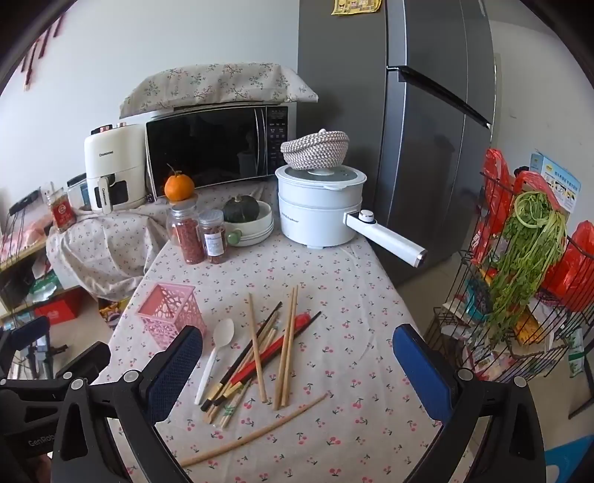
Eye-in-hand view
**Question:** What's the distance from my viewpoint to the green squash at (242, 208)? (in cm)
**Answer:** 56.4 cm.

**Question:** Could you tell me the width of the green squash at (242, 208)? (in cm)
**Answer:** 9.6 cm.

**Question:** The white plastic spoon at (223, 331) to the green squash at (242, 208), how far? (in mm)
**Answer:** 325 mm.

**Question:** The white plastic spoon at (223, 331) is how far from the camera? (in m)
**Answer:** 0.361 m.

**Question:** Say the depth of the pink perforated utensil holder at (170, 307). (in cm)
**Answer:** 35.0 cm.

